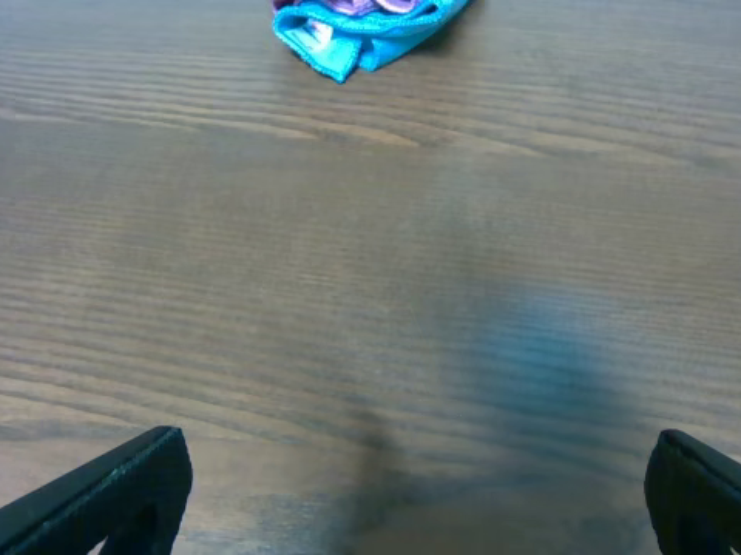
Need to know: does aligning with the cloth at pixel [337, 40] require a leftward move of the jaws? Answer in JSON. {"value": true}
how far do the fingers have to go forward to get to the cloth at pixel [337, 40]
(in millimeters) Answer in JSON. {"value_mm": 291}
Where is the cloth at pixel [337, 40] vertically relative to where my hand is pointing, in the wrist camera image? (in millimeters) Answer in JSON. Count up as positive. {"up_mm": 68}
